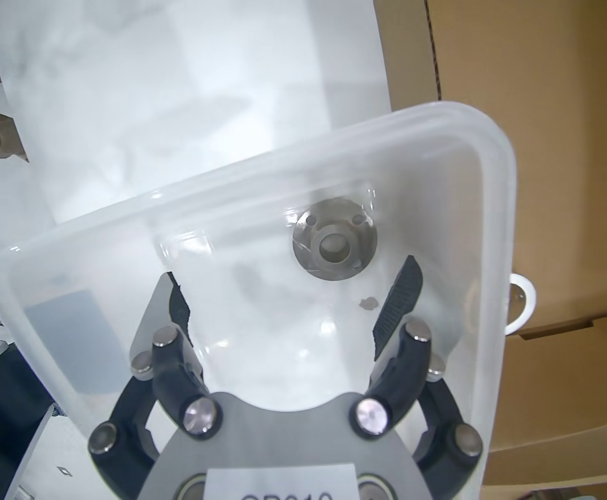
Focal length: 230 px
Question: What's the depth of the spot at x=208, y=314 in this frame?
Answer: 18 cm.

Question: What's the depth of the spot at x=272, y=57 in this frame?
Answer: 13 cm.

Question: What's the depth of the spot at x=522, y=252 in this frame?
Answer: 14 cm.

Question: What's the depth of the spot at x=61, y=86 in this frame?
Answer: 14 cm.

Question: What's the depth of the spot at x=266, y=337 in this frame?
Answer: 19 cm.

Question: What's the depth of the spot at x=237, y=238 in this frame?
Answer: 16 cm.

